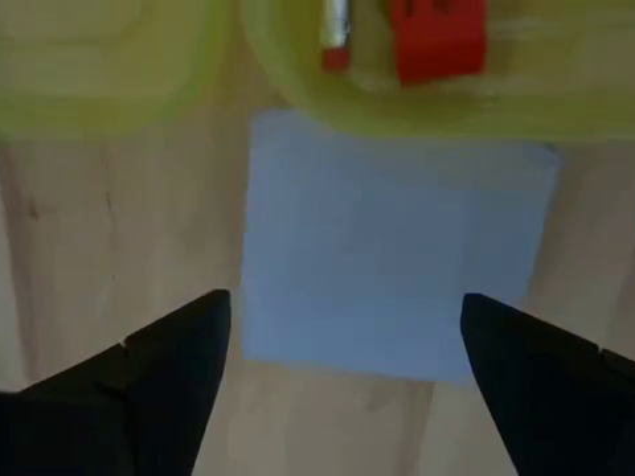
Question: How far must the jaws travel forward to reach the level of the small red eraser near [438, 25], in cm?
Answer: 0.9 centimeters

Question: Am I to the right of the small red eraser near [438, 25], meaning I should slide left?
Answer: No

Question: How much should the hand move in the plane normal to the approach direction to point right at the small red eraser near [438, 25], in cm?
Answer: Right by 1.7 centimeters / up by 6.8 centimeters

